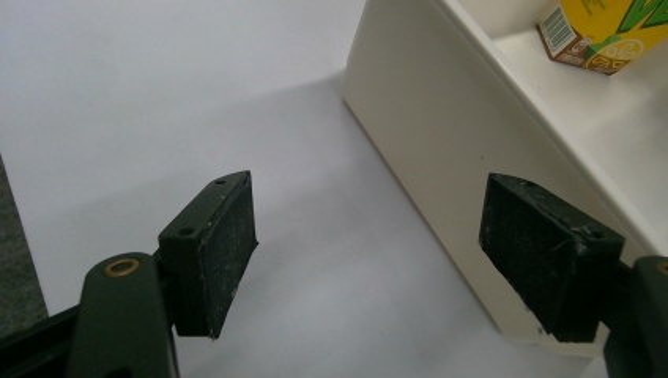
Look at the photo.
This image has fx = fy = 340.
Looking through the camera, the spot at pixel (115, 52) is about 158 millimetres away.
Comparing how far the spot at pixel (208, 255) and the spot at pixel (386, 70) are from the camera, the nearer is the spot at pixel (208, 255).
The z-distance from the camera to the spot at pixel (181, 21) is 177 millimetres.
Relative to the camera, the spot at pixel (599, 114) sits at a depth of 252 millimetres.
Of the spot at pixel (493, 214) and the spot at pixel (279, 156), the more distant from the viewpoint is the spot at pixel (279, 156).
The spot at pixel (599, 114) lies at a distance from the spot at pixel (386, 70) of about 205 millimetres.
